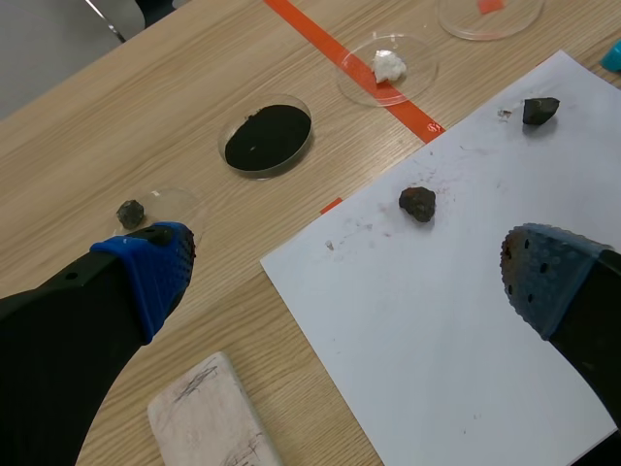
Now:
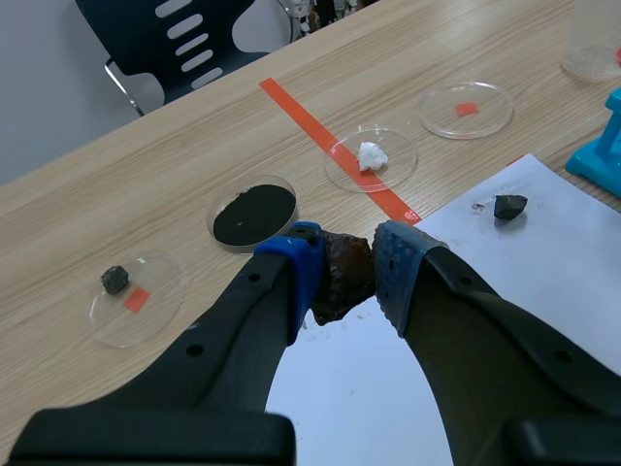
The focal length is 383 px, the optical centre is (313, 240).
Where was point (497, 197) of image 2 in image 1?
[526, 101]
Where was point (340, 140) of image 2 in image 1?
[351, 50]
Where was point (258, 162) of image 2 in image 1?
[264, 81]
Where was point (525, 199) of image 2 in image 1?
[557, 101]
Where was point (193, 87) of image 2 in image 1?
[174, 6]
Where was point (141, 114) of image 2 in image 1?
[122, 39]
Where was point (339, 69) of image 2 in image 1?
out of view
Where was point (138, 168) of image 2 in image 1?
[135, 97]
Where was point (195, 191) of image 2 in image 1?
[200, 117]
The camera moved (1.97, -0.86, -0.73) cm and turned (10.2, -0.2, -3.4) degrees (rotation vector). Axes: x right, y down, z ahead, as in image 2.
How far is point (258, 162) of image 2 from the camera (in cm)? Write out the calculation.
Same point in image 1: (264, 81)
Lens distortion: small
Without the rotation = (264, 81) rotated by (-10.2, 0.2, 3.4) degrees = (275, 154)
Shift in x = 275 − 258 = 17 px
Pixels from centre = 275 − 313 = -38 px
Depth = (focal length × move right − pixels from centre × move ahead) ÷ shift = (383 × 1.97 − (-38) × (-0.73)) ÷ 17 = (754.51 − 27.74) ÷ 17 = 726.77 ÷ 17 = 42.8 cm
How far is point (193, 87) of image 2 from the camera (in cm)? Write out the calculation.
Same point in image 1: (174, 6)
Lens distortion: small
Without the rotation = (174, 6) rotated by (-10.2, 0.2, 3.4) degrees = (198, 85)
Shift in x = 198 − 193 = 5 px, too small to triangulate
Depth ≈ 116.0 cm
